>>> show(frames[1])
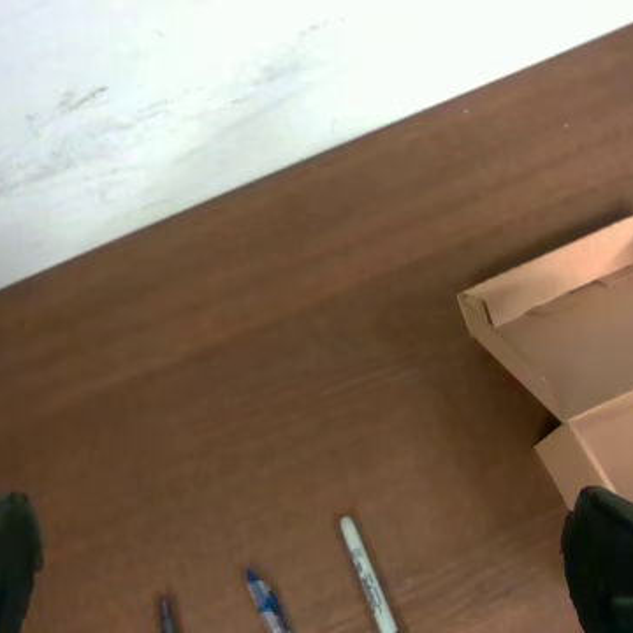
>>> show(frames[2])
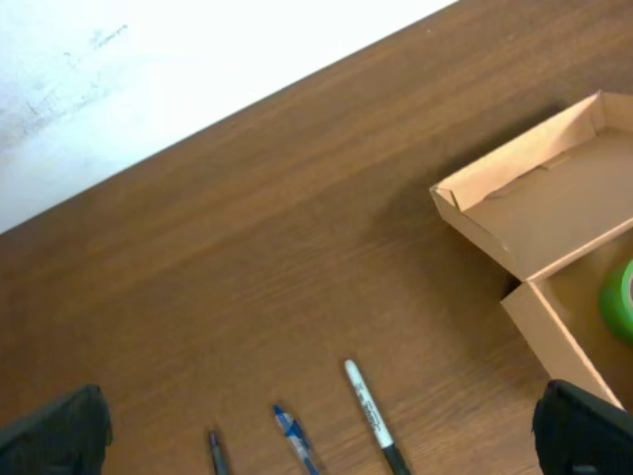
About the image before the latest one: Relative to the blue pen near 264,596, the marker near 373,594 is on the right in the image.
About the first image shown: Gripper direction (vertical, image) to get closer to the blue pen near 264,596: down.
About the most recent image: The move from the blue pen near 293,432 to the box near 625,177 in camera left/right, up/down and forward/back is 0.287 metres to the right, 0.241 metres up and 0.059 metres back.
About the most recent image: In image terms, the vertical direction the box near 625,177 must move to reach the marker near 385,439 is down.
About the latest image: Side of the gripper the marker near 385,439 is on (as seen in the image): right
